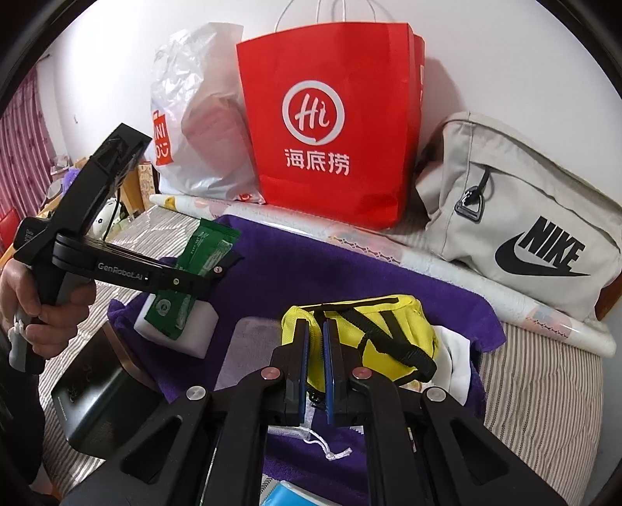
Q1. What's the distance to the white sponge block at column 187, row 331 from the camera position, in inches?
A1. Approximately 7.3 inches.

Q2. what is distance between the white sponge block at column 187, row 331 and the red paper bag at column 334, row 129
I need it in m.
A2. Estimated: 0.265 meters.

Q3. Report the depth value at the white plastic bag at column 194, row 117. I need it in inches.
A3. 10.8 inches, roughly.

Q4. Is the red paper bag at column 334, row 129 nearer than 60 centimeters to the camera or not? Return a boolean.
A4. true

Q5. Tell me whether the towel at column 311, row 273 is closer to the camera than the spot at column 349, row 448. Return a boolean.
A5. false

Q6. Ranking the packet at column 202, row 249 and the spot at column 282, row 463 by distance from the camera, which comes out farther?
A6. The packet at column 202, row 249 is further.

